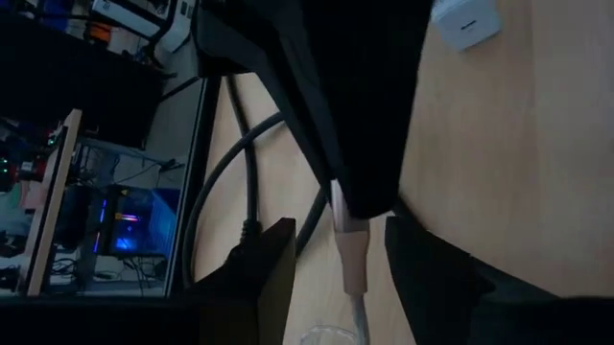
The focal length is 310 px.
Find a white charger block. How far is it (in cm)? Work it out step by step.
Location: (464, 22)
Opposite edges: (436, 25), (500, 25)
Size in pixels = 500 − 436 = 64 px
Actual size ≈ 3.8 cm
Distance = focal length × actual size / size in pixels = 310 × 3.8 / 64 = 18.4 cm
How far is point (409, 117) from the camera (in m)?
0.088
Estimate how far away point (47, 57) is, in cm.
246.8
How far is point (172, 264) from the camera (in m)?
0.392
